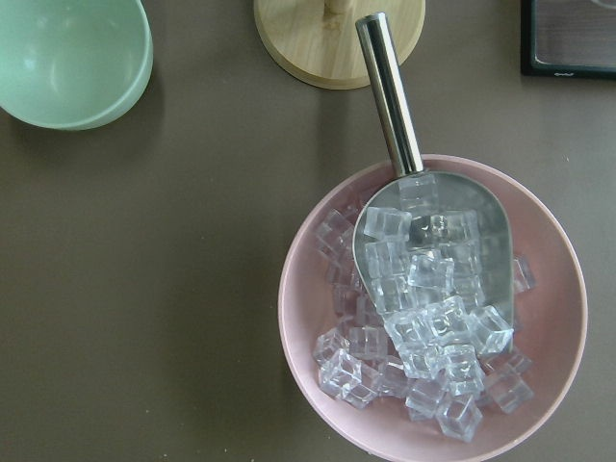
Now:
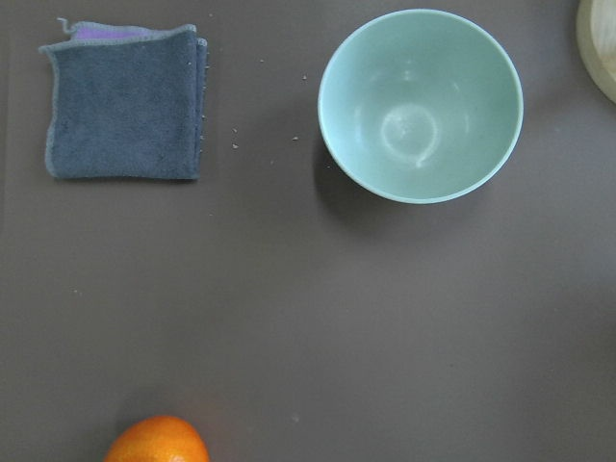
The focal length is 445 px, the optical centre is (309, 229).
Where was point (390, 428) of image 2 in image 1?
[48, 331]
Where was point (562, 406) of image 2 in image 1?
[197, 320]
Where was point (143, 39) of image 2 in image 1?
out of view
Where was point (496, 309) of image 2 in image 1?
[152, 234]
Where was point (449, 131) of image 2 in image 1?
[123, 74]
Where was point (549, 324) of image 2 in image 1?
[194, 250]
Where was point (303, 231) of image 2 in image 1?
out of view
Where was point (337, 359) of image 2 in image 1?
[9, 269]
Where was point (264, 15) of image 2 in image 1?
out of view
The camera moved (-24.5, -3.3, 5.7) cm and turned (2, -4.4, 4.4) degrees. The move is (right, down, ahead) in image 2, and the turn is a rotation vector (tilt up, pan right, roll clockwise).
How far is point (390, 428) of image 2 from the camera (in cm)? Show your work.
Same point in image 1: (48, 331)
Lens distortion: small
Without the rotation = (48, 331) rotated by (-2, 4.4, -4.4) degrees = (99, 361)
Disparity in x = 99 − 390 = -291 px
Pixels from centre = 99 − 309 = -210 px
Depth = (focal length × move right − pixels from centre × move ahead) / disparity = (445 × (-24.5) − (-210) × 5.7) / (-291) = (-10902.5 − (-1197)) / (-291) = -9705.5 / (-291) = 33.4 cm
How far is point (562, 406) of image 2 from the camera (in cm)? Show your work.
Same point in image 1: (197, 320)
Lens distortion: small
Without the rotation = (197, 320) rotated by (-2, 4.4, -4.4) degrees = (240, 342)
Disparity in x = 240 − 562 = -322 px
Pixels from centre = 240 − 309 = -69 px
Depth = (focal length × move right − pixels from centre × move ahead) / disparity = (445 × (-24.5) − (-69) × 5.7) / (-322) = (-10902.5 − (-393.3)) / (-322) = -10509.2 / (-322) = 32.6 cm
